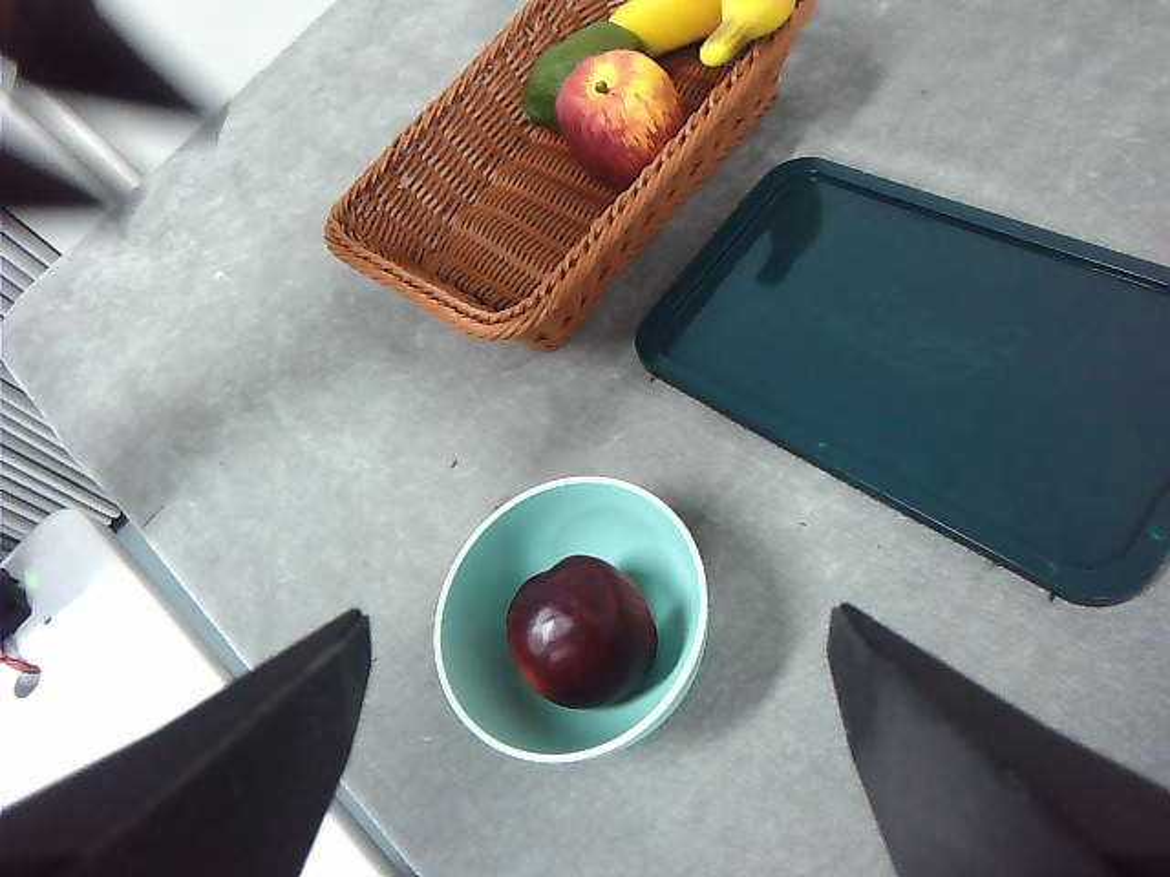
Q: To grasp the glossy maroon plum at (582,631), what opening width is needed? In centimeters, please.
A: ~6.0 cm
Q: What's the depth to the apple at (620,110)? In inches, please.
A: ~18.0 in
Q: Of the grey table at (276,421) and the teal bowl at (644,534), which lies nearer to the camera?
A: The teal bowl
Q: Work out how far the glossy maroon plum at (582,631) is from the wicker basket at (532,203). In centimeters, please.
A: ~32.7 cm
